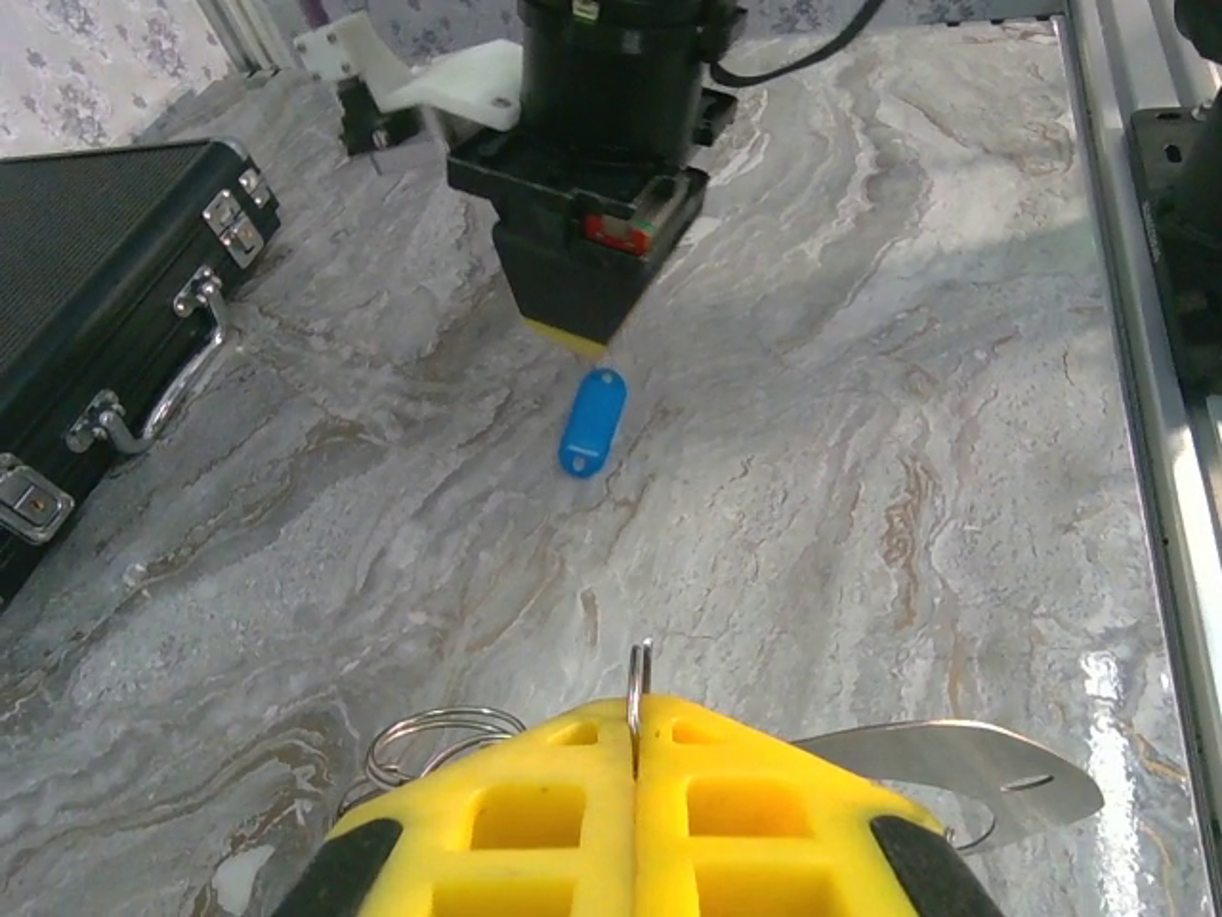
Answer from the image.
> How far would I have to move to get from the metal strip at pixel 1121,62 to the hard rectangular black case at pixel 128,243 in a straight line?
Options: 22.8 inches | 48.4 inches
22.8 inches
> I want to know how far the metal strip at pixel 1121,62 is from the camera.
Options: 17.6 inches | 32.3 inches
17.6 inches
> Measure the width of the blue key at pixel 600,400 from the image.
0.8 inches
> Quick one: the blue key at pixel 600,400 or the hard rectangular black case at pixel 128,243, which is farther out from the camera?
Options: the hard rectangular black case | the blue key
the hard rectangular black case
